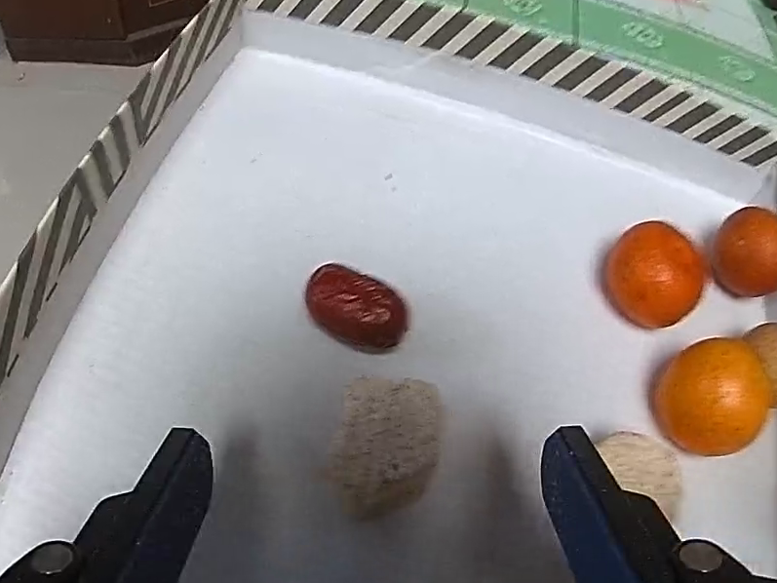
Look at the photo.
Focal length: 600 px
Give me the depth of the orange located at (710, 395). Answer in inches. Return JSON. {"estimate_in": 5.5}
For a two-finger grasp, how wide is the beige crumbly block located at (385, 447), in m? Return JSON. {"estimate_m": 0.024}
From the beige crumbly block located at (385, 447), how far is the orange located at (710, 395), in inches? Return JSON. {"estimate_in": 3.4}
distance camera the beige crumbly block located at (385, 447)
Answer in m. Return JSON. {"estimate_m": 0.131}
